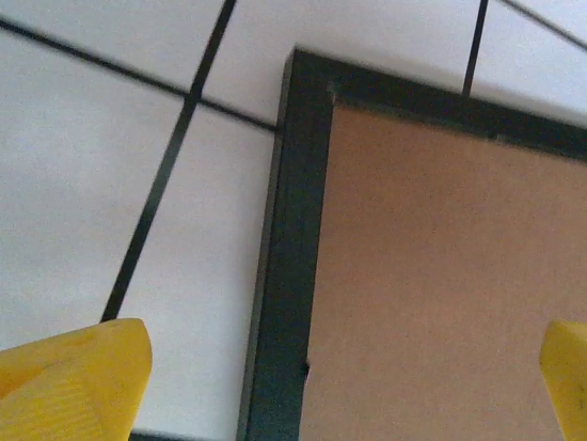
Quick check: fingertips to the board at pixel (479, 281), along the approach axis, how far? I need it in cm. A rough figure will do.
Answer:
It's 6 centimetres.
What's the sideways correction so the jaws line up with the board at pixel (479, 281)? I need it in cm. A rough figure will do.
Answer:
I'd say 5 centimetres to the right.
